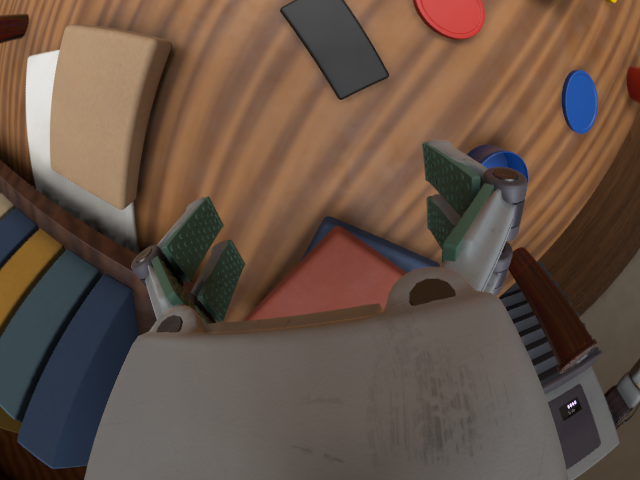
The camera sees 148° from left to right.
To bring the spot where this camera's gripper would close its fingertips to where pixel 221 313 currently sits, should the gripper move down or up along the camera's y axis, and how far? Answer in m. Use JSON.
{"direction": "down", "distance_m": 0.053}

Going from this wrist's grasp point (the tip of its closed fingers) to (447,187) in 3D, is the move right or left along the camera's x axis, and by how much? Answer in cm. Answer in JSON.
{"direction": "right", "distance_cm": 5.1}

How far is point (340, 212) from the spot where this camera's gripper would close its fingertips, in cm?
18.3

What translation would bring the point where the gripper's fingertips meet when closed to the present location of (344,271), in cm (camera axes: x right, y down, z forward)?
(2.9, 5.3, 16.6)

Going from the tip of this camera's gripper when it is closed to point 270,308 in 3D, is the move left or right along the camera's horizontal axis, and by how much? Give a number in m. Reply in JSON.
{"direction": "left", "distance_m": 0.072}

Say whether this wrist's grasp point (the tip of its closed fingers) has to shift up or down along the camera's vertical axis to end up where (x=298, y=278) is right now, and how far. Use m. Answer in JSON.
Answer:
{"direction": "down", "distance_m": 0.064}

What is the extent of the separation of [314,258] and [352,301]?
0.294 feet

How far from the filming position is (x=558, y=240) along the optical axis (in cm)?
124.5

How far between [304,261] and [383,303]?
0.127 meters

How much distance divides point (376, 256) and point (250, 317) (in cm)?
22.1

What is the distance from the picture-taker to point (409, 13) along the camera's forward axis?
16.4 centimetres

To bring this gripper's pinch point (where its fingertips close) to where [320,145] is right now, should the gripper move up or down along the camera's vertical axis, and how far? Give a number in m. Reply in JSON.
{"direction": "up", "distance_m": 0.088}

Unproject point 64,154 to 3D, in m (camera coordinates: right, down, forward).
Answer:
(-0.354, -0.118, 0.195)

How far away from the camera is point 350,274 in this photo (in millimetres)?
297

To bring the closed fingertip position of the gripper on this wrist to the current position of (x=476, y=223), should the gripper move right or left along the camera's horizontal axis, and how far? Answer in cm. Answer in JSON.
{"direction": "right", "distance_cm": 3.6}

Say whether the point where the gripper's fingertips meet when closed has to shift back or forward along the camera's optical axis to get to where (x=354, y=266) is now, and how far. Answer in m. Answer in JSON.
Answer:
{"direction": "forward", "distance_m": 0.161}

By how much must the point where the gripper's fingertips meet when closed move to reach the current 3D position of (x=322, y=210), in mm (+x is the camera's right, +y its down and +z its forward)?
(2, -21, 179)

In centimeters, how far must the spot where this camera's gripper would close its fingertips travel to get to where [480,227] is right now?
8.8

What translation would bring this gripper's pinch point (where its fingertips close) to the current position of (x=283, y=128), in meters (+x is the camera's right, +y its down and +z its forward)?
(-0.040, -0.105, 0.119)

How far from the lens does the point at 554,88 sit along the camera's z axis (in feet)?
0.583
